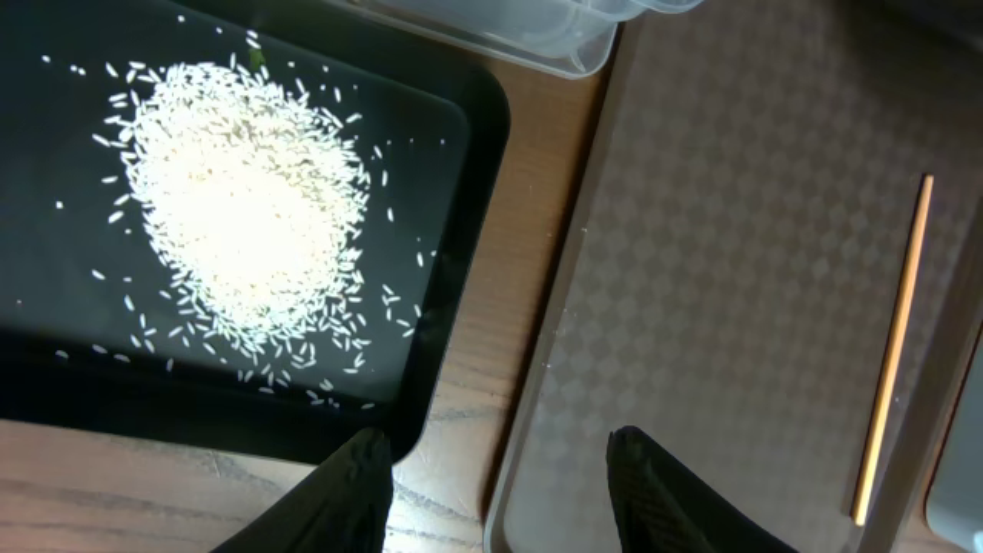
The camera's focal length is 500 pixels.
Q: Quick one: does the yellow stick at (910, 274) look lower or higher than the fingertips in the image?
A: higher
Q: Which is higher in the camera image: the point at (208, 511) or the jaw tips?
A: the jaw tips
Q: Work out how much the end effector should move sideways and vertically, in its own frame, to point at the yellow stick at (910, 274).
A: right 0.277m / down 0.071m
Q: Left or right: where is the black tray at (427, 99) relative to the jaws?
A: left
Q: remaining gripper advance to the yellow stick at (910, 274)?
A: 0.227m
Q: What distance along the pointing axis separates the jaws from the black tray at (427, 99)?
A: 0.185m
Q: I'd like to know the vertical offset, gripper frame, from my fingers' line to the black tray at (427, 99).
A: up 0.043m
